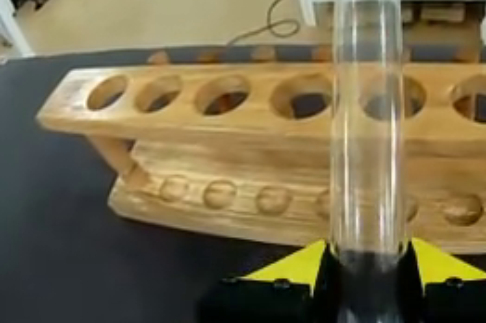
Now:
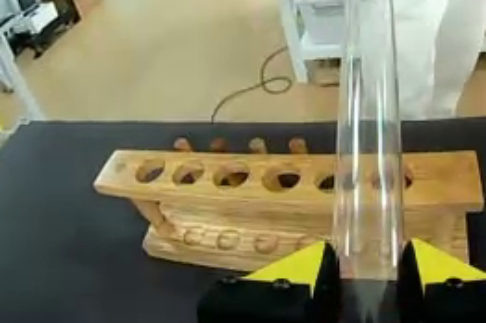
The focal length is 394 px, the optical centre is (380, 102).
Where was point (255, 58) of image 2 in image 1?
[261, 2]
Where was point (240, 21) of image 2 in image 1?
out of view
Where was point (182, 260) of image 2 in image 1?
[159, 223]
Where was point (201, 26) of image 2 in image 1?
out of view
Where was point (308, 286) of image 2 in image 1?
on the gripper
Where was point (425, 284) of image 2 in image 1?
on the gripper
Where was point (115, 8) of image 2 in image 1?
out of view
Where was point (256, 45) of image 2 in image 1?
out of view
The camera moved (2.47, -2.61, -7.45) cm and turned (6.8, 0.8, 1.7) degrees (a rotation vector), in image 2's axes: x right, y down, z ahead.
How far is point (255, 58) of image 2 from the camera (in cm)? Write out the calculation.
Same point in image 1: (261, 2)
Lens distortion: too large to triangulate
Estimated depth ~ 195.4 cm
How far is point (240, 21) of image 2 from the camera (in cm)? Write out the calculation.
Same point in image 1: out of view, so can't triangulate
Estimated depth ~ 230.5 cm
